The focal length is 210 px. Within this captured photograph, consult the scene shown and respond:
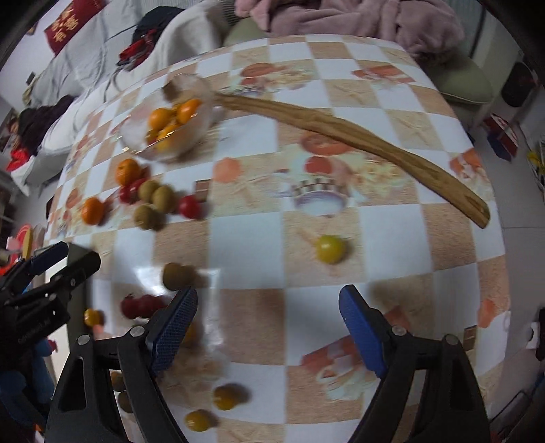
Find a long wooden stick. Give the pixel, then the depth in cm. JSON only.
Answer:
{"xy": [358, 136], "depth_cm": 17.6}

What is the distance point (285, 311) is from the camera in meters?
0.156

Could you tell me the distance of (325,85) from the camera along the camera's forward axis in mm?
215

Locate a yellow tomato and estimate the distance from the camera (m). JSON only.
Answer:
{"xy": [329, 249], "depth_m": 0.145}

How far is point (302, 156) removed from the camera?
7.50 inches

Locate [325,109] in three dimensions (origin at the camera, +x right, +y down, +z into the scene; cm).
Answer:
(6.6, -14.0, 20.4)

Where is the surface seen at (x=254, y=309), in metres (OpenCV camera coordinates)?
(-0.011, 0.062, 0.161)

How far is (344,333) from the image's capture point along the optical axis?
14.3 cm

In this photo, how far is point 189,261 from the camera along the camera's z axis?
18.2cm

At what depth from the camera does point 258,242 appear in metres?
0.175

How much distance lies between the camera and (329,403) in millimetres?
126

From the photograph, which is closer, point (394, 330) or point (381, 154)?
point (394, 330)

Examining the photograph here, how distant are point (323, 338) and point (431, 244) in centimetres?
12.5

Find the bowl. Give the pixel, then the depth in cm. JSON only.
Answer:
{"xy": [204, 102], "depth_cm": 17.4}

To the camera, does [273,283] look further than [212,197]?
No

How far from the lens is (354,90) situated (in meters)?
0.206

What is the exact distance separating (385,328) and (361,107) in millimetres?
233

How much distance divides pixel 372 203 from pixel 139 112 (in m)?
0.301

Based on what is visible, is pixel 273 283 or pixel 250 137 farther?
pixel 250 137

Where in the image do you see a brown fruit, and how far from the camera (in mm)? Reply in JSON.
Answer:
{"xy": [174, 275], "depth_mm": 163}

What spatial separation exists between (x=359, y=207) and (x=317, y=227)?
42 millimetres
